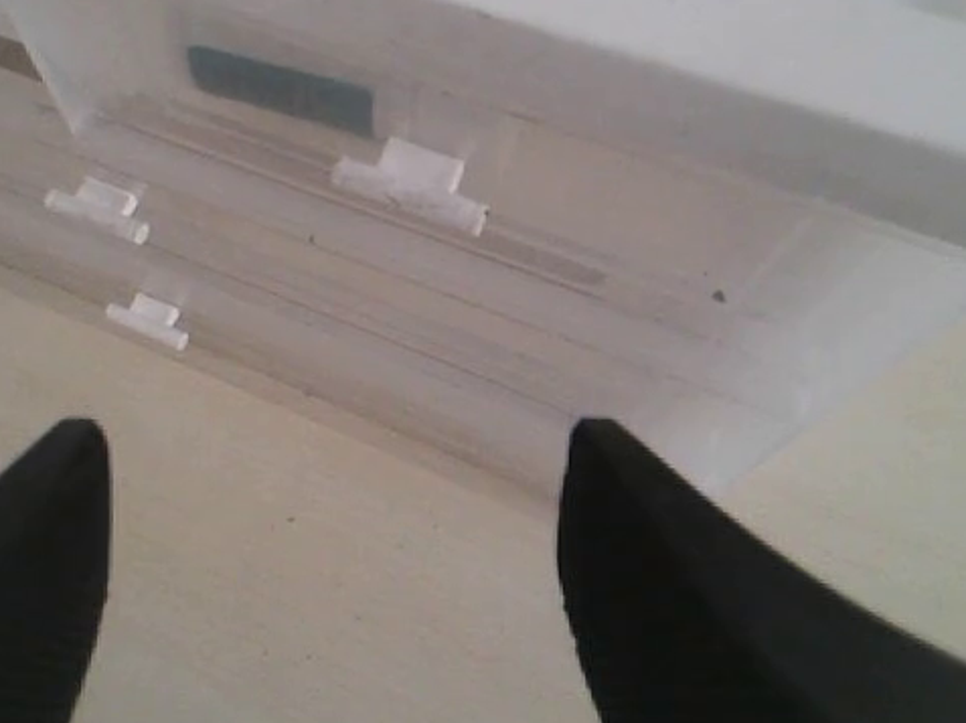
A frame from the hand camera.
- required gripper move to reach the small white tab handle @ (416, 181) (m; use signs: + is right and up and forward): 0.015, 0.014, 0.074
